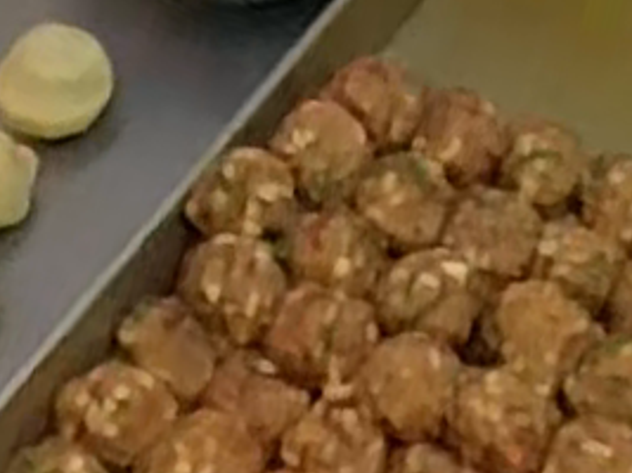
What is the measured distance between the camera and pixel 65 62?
0.796 m

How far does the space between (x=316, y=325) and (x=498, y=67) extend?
0.295 meters

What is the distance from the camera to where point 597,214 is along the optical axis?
73.3 centimetres

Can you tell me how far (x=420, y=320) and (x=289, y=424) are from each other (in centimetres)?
7.0

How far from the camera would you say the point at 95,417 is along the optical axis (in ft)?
2.175

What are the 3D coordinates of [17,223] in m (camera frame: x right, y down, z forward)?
(-0.143, -0.006, 0.776)

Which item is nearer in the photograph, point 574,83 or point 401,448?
point 401,448

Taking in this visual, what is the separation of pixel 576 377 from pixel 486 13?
312 mm

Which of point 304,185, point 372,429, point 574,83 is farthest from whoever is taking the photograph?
point 574,83

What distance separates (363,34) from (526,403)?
0.832 feet

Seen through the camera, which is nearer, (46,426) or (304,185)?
(46,426)

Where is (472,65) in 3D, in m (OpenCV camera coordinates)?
(0.089, -0.097, 0.926)

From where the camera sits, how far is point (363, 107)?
74.9cm

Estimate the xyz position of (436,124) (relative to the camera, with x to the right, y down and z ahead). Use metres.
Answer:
(0.056, -0.052, 0.757)

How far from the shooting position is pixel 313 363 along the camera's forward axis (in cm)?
67.6

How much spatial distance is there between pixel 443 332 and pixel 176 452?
123mm

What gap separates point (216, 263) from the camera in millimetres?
685

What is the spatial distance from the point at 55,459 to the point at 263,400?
9.2 centimetres

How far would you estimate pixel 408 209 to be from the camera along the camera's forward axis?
0.724 m

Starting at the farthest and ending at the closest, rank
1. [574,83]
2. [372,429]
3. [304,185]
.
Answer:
[574,83] → [304,185] → [372,429]

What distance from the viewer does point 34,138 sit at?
790mm

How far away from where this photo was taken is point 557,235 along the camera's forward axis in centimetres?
72.1
